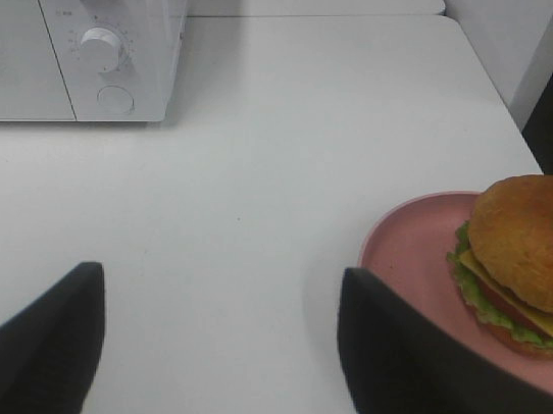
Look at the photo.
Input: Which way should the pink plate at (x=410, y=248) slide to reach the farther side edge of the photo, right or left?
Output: left
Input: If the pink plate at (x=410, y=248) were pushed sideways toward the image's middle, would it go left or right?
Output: left
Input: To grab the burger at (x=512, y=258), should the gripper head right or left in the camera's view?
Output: right
